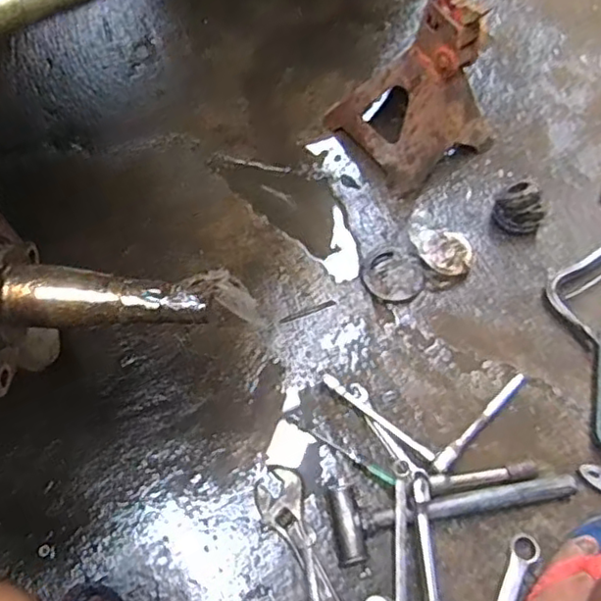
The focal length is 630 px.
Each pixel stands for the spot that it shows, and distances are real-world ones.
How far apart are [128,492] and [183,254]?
0.345m

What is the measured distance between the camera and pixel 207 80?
106.1 cm

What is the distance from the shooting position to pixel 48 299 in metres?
0.386

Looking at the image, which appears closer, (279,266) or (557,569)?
(557,569)

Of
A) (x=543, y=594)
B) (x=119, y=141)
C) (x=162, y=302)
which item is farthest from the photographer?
(x=119, y=141)

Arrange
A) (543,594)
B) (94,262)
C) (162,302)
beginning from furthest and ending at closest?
(94,262) > (543,594) > (162,302)

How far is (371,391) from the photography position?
85.8cm

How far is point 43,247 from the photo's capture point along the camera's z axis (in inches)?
35.47

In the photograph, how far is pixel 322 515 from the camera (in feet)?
2.614

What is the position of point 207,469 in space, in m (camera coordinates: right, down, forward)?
(-0.125, 0.220, 0.803)

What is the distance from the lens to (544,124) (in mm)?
1029

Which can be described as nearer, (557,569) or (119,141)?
(557,569)

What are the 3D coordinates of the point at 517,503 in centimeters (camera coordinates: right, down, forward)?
(26.1, 25.2, 81.0)

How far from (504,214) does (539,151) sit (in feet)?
0.506

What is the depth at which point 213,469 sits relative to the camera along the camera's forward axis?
804 mm

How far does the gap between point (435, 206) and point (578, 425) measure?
1.184 feet

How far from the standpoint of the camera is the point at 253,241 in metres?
0.924

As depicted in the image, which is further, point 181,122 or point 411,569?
point 181,122

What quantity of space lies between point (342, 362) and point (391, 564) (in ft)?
0.849

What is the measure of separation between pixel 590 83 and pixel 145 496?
3.068 ft

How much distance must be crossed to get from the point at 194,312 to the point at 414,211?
24.19 inches

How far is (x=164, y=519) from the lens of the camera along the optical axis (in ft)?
2.518

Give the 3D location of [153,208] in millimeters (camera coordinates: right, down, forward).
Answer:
(-231, -142, 949)
